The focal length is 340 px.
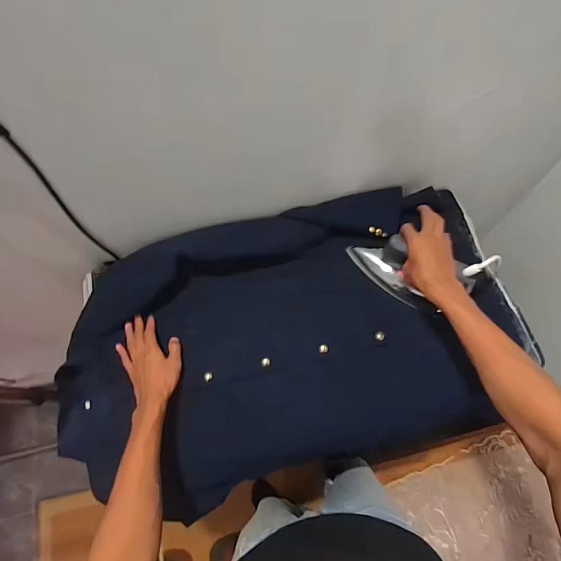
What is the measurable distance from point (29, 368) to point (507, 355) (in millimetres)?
1554

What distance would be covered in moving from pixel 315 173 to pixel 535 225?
0.496 m

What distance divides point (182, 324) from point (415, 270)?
43.1 centimetres

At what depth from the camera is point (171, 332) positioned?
0.641 metres

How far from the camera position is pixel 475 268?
0.518 meters

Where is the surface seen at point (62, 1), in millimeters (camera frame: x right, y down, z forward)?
(-209, -267, 348)

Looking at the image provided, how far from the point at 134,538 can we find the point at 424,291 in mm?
488

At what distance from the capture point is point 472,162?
76.6 centimetres

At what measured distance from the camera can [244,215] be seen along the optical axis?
0.673 metres

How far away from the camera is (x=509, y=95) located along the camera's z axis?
0.694m

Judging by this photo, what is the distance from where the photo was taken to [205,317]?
26.32 inches

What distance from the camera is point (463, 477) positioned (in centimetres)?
89.3

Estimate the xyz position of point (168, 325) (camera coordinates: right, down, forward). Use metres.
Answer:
(-0.209, 0.085, 0.643)

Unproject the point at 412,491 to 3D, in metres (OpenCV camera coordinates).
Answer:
(0.361, 0.579, 0.884)

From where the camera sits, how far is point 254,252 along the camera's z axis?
2.275 ft

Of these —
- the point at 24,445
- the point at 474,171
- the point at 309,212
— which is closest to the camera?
the point at 309,212

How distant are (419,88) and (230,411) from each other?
63.6 cm

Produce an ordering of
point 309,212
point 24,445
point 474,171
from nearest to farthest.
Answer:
point 309,212
point 474,171
point 24,445

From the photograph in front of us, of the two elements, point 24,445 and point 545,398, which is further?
point 24,445

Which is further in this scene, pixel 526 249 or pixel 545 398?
pixel 526 249

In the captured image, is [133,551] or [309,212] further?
[309,212]

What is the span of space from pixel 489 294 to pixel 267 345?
0.445 meters

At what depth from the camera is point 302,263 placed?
70.7 centimetres
